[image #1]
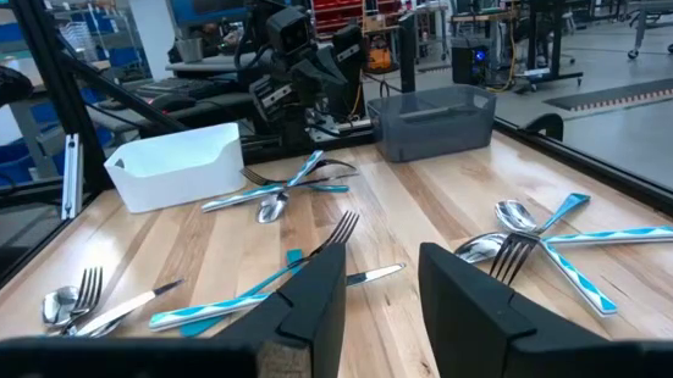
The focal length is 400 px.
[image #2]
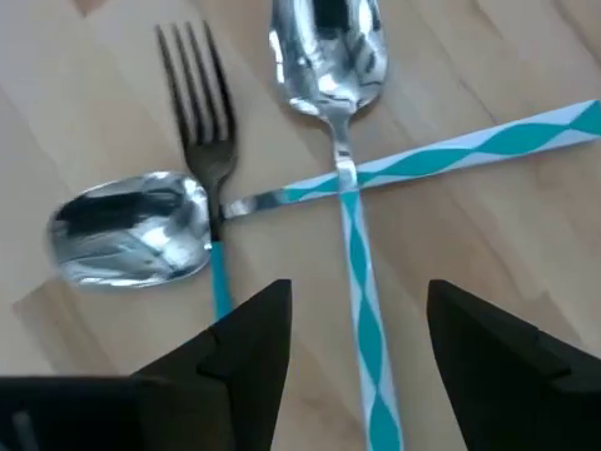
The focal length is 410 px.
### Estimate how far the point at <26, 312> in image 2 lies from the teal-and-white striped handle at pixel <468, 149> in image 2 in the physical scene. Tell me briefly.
Best guess: 0.2 m.

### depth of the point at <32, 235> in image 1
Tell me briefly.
Close to 0.5 m.

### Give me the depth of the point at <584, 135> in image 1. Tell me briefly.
Somewhere near 2.9 m.

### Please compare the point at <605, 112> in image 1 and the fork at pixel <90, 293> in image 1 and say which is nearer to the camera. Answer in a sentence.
The fork at pixel <90, 293> in image 1 is closer.

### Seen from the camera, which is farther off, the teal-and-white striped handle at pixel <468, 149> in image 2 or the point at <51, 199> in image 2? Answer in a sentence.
The point at <51, 199> in image 2 lies farther out.

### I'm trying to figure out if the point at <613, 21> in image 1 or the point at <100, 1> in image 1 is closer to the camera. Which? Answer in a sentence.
I'd say the point at <100, 1> in image 1.

